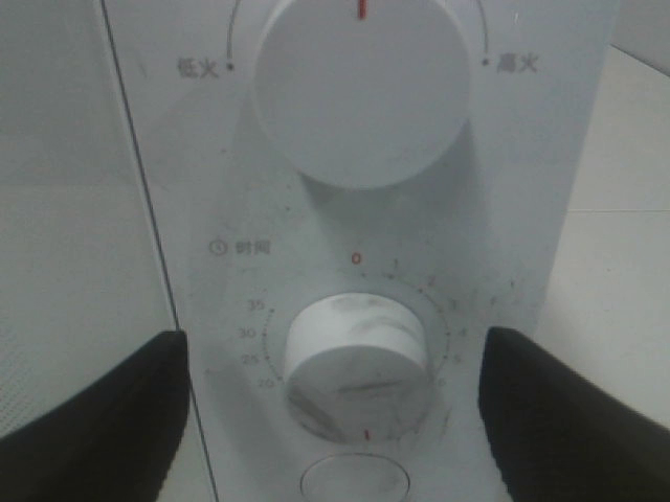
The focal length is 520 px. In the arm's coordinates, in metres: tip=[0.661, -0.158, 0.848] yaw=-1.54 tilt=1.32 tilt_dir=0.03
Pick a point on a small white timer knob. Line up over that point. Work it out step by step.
Small white timer knob: at (356, 361)
Spot straight below the gripper: (335, 366)
Gap right in the picture ≈ 0.005 m
Gap up in the picture ≈ -0.001 m
Picture right, in the arm's axes = (cos(yaw), sin(yaw)) = (cos(-1.54), sin(-1.54)) = (0.031, -1.000)
Picture up, in the arm's axes = (-sin(yaw), cos(yaw)) = (1.000, 0.031)
Move = gap right × picture right + gap up × picture up = 0.005 × (0.031, -1.000) + (-0.001) × (1.000, 0.031) = (-0.001, -0.005) m
Target = tip + move = (0.661, -0.158) + (-0.001, -0.005) = (0.660, -0.163) m
Distance to move = √((-0.001)² + (-0.005)²) = 0.005 m
Lined up already (within 0.02 m)? 0.005 < 0.02, so yes
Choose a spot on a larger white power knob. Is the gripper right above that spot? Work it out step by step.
Larger white power knob: at (361, 88)
Spot straight below the gripper: (335, 366)
Gap right in the picture ≈ 0.002 m
Gap up in the picture ≈ 0.003 m
Picture right, in the arm's axes = (cos(yaw), sin(yaw)) = (cos(-1.54), sin(-1.54)) = (0.031, -1.000)
Picture up, in the arm's axes = (-sin(yaw), cos(yaw)) = (1.000, 0.031)
Move = gap right × picture right + gap up × picture up = 0.002 × (0.031, -1.000) + 0.003 × (1.000, 0.031) = (0.003, -0.002) m
Target = tip + move = (0.661, -0.158) + (0.003, -0.002) = (0.664, -0.160) m
Distance to move = √(0.003² + (-0.002)²) = 0.004 m
Lined up (within 0.02 m)? 0.004 < 0.02, so yes
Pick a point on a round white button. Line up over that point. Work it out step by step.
Round white button: at (355, 482)
Spot straight below the gripper: (335, 366)
Gap right in the picture ≈ 0.010 m
Gap up in the picture ≈ 0.011 m (measured in the arm's xy plane; from this camera angle, the point appears below the landing spot)
Picture right, in the arm's axes = (cos(yaw), sin(yaw)) = (cos(-1.54), sin(-1.54)) = (0.031, -1.000)
Picture up, in the arm's axes = (-sin(yaw), cos(yaw)) = (1.000, 0.031)
Move = gap right × picture right + gap up × picture up = 0.010 × (0.031, -1.000) + 0.011 × (1.000, 0.031) = (0.011, -0.010) m
Target = tip + move = (0.661, -0.158) + (0.011, -0.010) = (0.672, -0.168) m
Distance to move = √(0.011² + (-0.010)²) = 0.015 m
Lined up already (within 0.02 m)? 0.015 < 0.02, so yes
